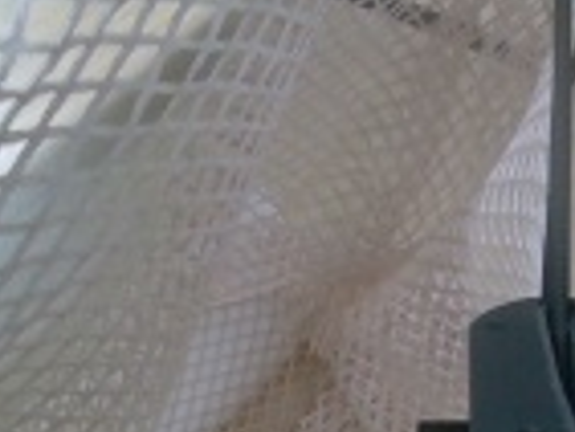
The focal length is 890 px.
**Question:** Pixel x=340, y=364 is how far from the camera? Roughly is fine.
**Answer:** 28cm

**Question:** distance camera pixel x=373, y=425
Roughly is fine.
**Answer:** 27cm

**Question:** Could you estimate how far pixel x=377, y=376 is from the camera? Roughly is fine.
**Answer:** 27cm

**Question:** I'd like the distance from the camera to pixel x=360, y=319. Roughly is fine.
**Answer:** 28cm

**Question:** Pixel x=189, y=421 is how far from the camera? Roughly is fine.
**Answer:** 27cm

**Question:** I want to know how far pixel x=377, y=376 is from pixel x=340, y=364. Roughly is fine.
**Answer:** 2cm

